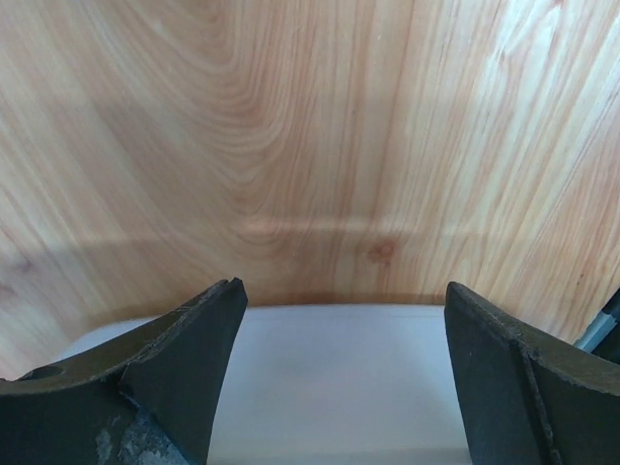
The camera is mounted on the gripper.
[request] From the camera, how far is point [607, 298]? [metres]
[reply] 0.198 m
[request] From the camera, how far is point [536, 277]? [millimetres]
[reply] 185 mm
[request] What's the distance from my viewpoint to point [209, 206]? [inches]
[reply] 6.2 in
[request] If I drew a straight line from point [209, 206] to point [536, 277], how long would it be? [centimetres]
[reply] 14.1 cm
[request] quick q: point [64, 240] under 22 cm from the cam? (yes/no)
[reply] yes
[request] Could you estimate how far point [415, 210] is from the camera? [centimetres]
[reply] 15.8 cm
